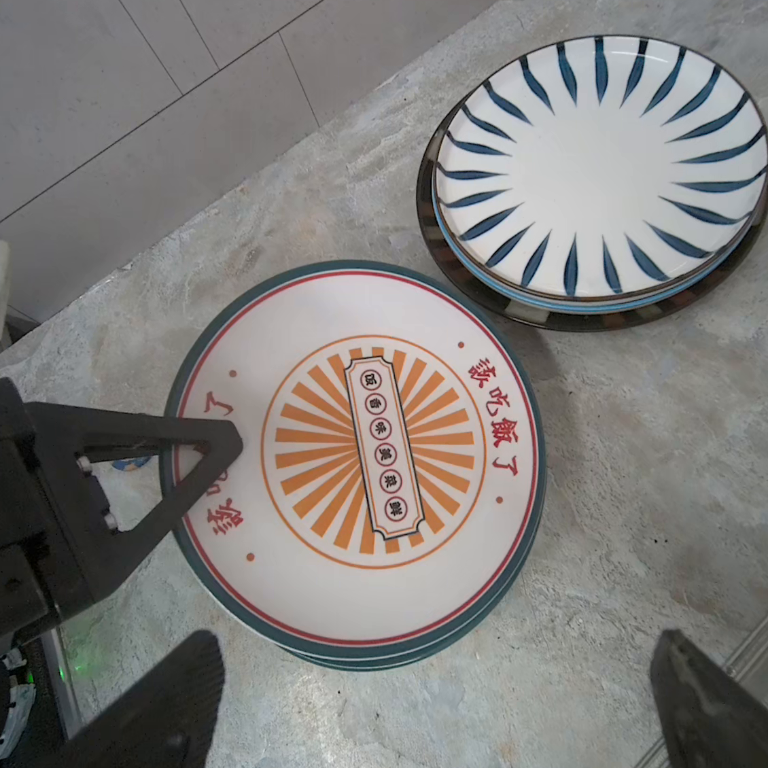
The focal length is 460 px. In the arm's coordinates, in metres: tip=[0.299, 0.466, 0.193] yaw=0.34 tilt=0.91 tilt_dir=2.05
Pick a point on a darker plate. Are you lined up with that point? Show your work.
Darker plate: pixel (572, 321)
Spot straight below the gripper: (485, 631)
Error right in the picture ≈ 0.062 m
Error up in the picture ≈ 0.158 m
Picture right, in the arm's axes = (cos(yaw), sin(yaw)) = (cos(0.34), sin(0.34)) = (0.943, 0.333)
Picture up, in the arm's axes = (-sin(yaw), cos(yaw)) = (-0.333, 0.943)
Move = error right × picture right + error up × picture up = 0.062 × (0.943, 0.333) + 0.158 × (-0.333, 0.943) = (0.006, 0.170) m
Target = tip + move = (0.299, 0.466) + (0.006, 0.170) = (0.305, 0.636) m
Length of the move = √(0.006² + 0.170²) = 0.170 m
Lined up (within 0.02 m)? 0.170 ≥ 0.02, so no
